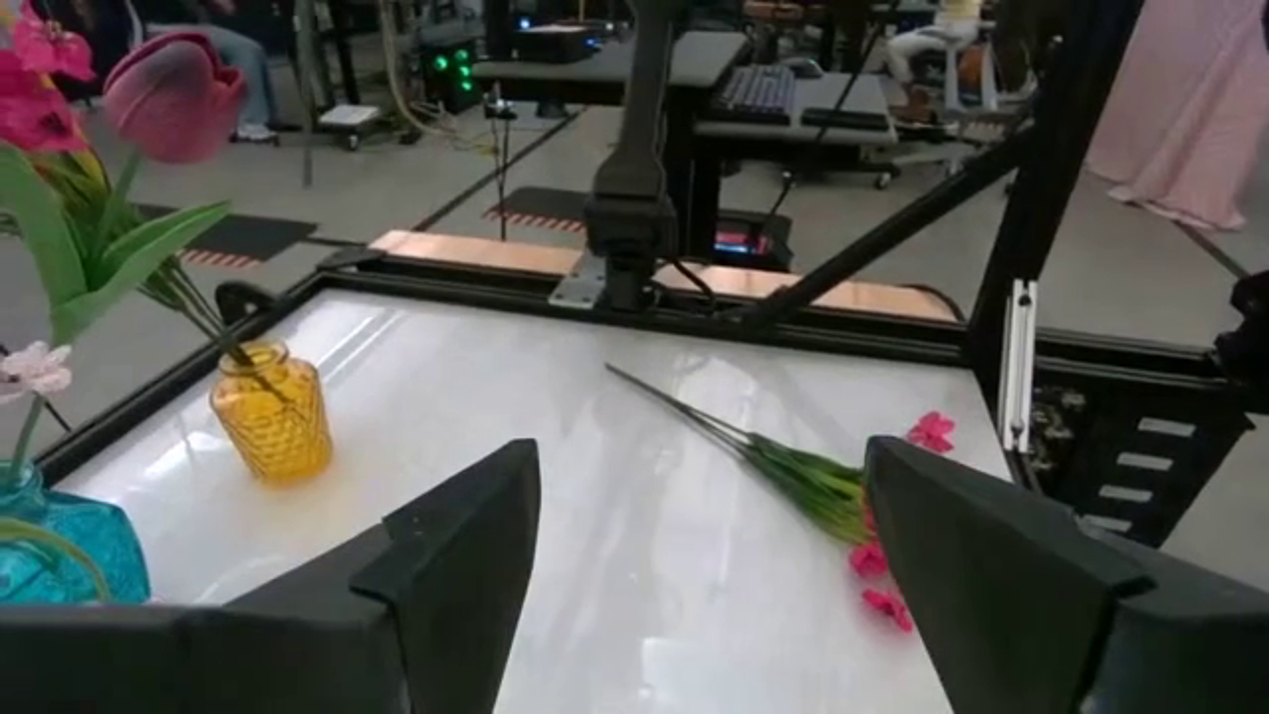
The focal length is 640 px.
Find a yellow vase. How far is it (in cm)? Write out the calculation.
Position in the image: (266, 393)
Endpoints: (249, 365), (316, 475)
Size in the image = √((316 - 249)² + (475 - 365)²) = 129 px
Physical size ≈ 10.2 cm
Depth = focal length × physical size / size in the image = 640 × 10.2 / 129 = 50.6 cm
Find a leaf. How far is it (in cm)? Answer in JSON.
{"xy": [155, 238], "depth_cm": 25.9}
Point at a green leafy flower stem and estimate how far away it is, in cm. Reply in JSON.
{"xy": [821, 484], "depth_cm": 47.5}
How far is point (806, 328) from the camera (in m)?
0.690
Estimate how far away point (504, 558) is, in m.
0.087
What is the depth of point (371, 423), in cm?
56.3
